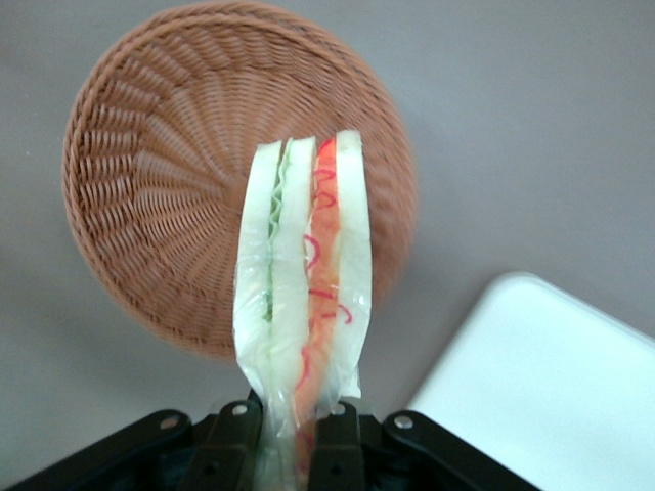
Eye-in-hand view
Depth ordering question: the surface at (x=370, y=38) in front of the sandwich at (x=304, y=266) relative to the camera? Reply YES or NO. NO.
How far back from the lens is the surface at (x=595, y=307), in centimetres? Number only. 37.7
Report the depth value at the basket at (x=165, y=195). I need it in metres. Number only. 0.370
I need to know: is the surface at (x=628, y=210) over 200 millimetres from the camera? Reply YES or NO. YES.
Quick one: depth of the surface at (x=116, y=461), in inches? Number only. 3.7
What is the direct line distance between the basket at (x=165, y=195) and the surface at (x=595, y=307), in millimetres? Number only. 421
